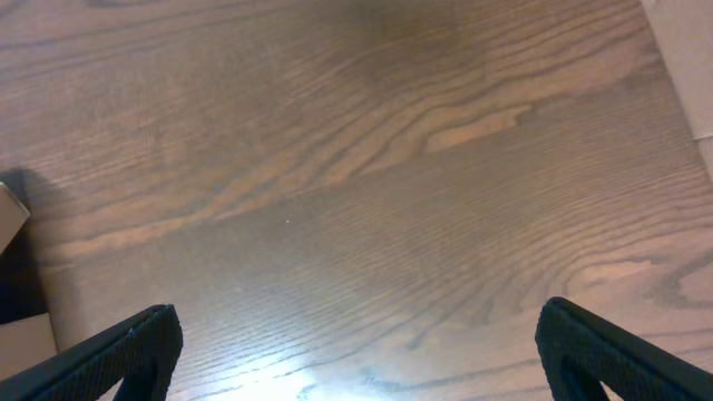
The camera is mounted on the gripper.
How far is the surface at (594, 20) located from the surface at (332, 117) in mm? Tell me briefly.
Looks like 299mm.
what is distance of the surface at (453, 157) to the camera
Measure in mm. Tell me briefly.
About 367mm.
How far does the surface at (489, 345) lie from the point of view of this shot in mm? Answer in a sentence.
The surface at (489, 345) sits about 355mm away.
I'd like the distance from the camera to the surface at (179, 32). Measure in mm. Tell me briefly.
Depth: 371mm.
